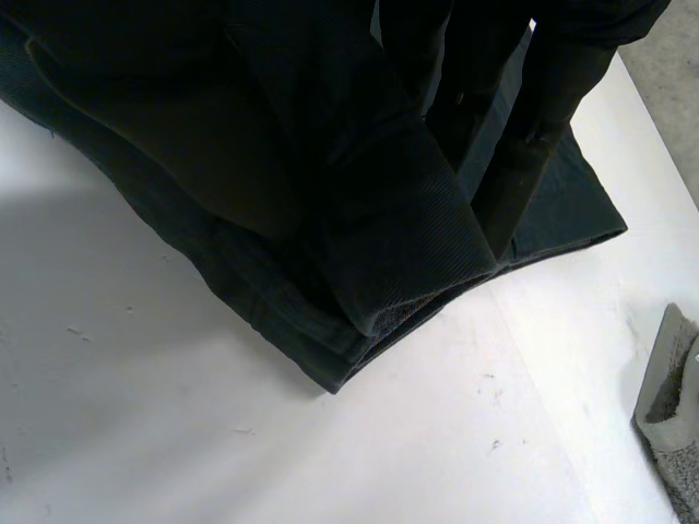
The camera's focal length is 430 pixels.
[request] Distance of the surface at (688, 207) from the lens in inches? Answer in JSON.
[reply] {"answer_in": 22.8}
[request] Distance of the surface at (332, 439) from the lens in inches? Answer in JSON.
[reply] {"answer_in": 6.6}
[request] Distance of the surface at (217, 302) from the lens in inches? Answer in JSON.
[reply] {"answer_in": 6.2}
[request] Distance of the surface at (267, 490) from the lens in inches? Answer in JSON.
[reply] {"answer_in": 5.8}
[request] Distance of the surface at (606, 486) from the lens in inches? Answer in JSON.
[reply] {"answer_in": 10.4}
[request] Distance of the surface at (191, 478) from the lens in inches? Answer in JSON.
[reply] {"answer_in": 5.4}
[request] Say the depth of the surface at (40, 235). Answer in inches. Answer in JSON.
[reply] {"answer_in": 5.2}
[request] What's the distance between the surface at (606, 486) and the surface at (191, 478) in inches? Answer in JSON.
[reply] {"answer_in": 10.1}
